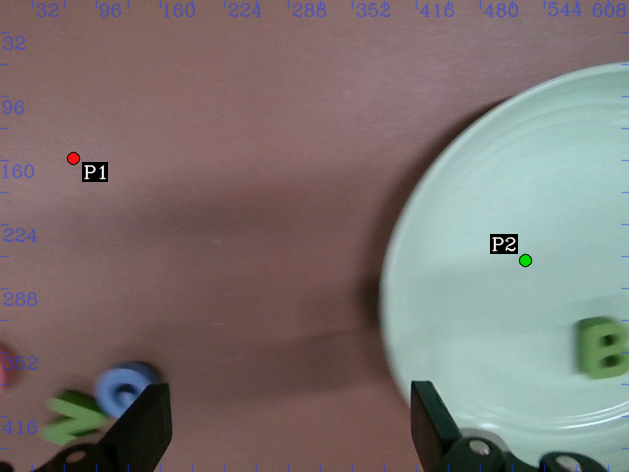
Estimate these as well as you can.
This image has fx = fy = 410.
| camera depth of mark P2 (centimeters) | 20.2 |
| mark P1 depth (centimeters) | 20.4 |
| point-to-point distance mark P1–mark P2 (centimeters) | 23.2 |
